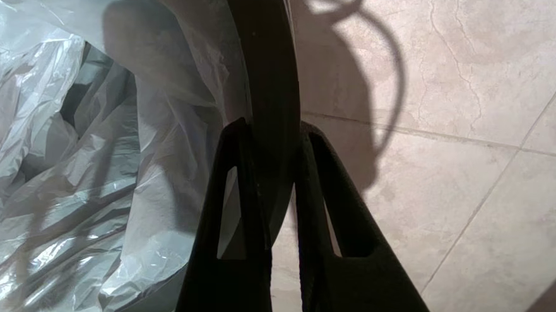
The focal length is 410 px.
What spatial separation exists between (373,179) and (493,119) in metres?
0.133

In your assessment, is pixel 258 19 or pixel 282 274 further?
pixel 282 274

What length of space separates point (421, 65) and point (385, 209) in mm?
182

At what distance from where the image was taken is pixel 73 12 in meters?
0.181

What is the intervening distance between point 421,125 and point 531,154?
0.131m

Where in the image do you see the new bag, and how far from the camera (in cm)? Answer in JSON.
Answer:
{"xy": [23, 141], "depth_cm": 21.7}

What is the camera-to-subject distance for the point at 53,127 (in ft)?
0.711

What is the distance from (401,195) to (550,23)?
0.721 feet

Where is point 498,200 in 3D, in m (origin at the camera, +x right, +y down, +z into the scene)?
(0.254, 0.051, 0.497)

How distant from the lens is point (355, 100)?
1.345ft

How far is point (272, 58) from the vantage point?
0.106 m

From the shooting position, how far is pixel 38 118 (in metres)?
0.217

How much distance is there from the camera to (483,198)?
0.495m

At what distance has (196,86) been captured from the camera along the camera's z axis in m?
0.157

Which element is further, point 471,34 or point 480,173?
point 480,173

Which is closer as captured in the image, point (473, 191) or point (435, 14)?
point (435, 14)

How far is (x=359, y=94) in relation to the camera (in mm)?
406

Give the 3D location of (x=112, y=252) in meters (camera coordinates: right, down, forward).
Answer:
(-0.070, 0.041, 0.167)
